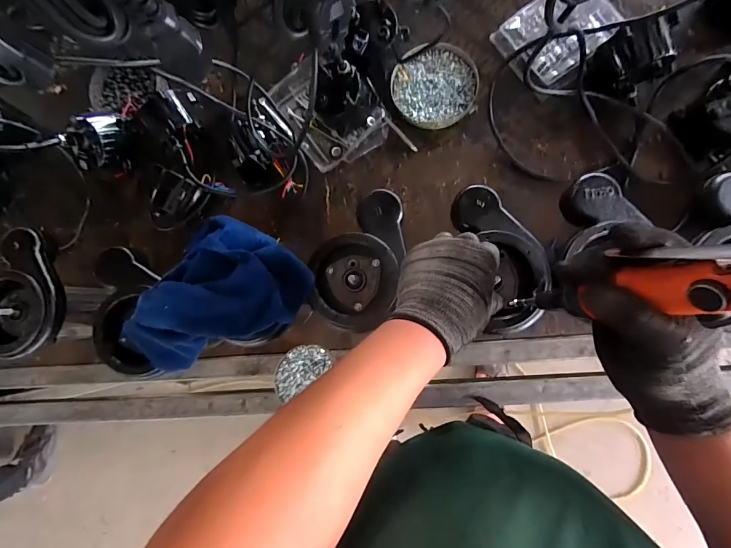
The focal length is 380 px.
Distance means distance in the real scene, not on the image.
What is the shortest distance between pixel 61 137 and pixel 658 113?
983mm

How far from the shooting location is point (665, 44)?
542 mm

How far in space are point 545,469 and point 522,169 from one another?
0.46 metres

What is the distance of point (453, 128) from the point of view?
0.64 meters

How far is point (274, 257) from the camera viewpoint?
1.399ft

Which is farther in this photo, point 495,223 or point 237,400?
point 237,400

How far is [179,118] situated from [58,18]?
342 millimetres

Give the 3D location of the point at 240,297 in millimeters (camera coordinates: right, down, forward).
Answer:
(-134, 25, 407)

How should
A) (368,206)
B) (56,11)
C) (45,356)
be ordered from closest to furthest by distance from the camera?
1. (56,11)
2. (368,206)
3. (45,356)

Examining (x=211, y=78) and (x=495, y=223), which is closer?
(x=495, y=223)

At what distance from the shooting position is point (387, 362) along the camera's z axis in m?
0.29

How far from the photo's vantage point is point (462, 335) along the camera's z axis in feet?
1.11

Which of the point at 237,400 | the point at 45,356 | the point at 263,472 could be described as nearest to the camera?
the point at 263,472

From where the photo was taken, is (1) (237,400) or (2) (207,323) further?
(1) (237,400)

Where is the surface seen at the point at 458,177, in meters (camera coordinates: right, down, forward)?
(0.154, -0.160, 0.632)

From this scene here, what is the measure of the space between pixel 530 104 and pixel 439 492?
59.8cm

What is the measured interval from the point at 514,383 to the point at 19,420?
34.38 inches

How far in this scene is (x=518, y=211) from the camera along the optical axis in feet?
1.99

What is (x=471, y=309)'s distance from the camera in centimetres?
34.4

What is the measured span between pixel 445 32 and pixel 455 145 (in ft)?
0.64

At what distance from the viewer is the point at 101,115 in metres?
0.64

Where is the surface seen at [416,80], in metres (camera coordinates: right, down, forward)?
(0.087, -0.329, 0.645)

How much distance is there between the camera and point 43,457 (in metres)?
1.39
